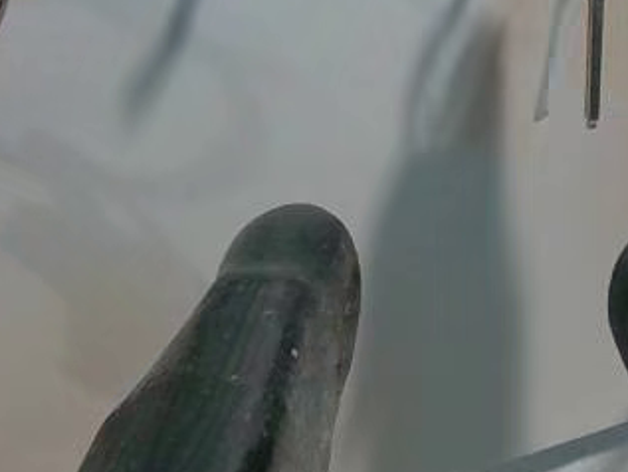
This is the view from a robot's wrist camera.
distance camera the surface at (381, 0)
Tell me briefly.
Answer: From the viewpoint of this photo, the surface at (381, 0) is 0.167 metres away.
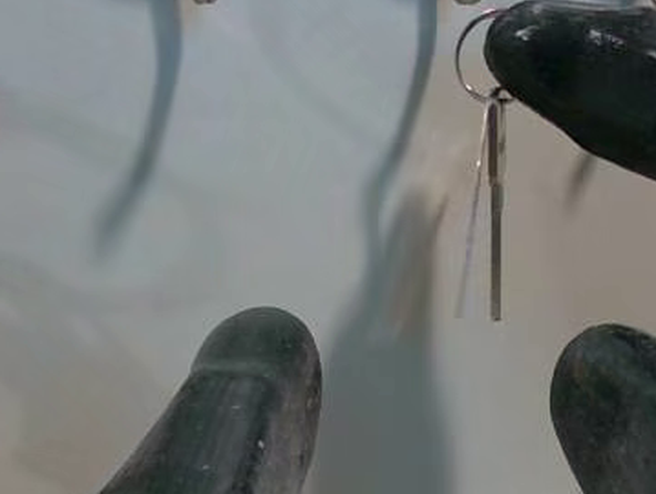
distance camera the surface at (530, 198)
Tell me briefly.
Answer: From the viewpoint of this photo, the surface at (530, 198) is 0.201 metres away.
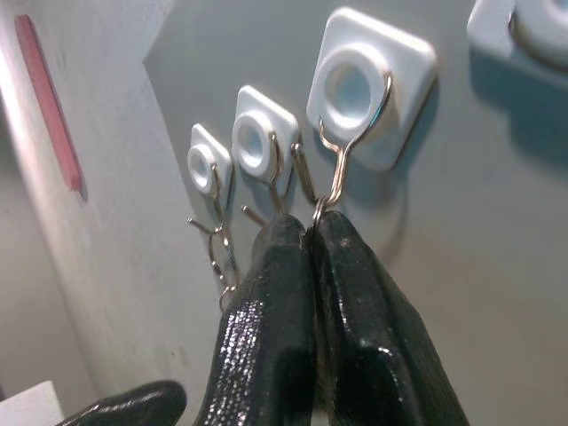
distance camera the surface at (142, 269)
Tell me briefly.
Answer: From the viewpoint of this photo, the surface at (142, 269) is 0.456 metres away.
